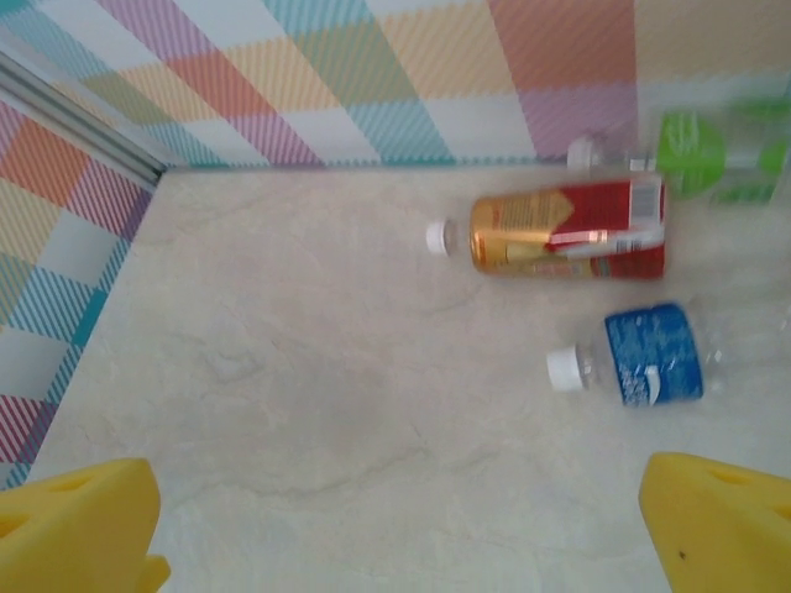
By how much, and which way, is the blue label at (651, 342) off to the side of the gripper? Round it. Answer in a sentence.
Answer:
The left/right gap between the gripper fingers and the blue label at (651, 342) measures 6 in to the right.
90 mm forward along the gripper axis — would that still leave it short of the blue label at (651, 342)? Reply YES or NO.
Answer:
YES
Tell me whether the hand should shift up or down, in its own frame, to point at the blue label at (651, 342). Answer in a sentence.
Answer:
In the tool frame, pointing straight at the blue label at (651, 342) requires the gripper to move down.
